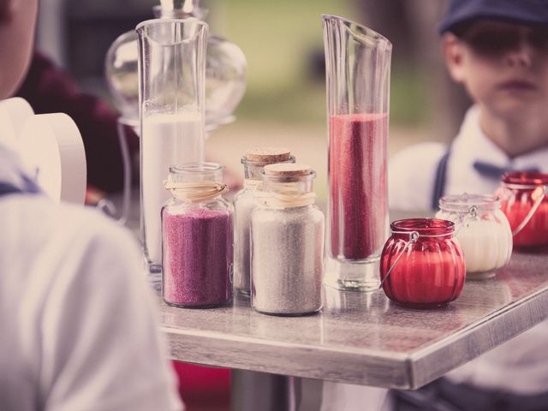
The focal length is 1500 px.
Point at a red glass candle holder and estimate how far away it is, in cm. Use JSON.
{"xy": [422, 263], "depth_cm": 122.3}
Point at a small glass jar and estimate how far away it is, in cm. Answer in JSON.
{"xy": [287, 244], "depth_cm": 118.8}
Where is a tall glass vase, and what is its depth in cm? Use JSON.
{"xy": [356, 151], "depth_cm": 127.2}
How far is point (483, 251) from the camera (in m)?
1.30
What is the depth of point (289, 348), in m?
1.12
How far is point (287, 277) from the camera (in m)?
1.20
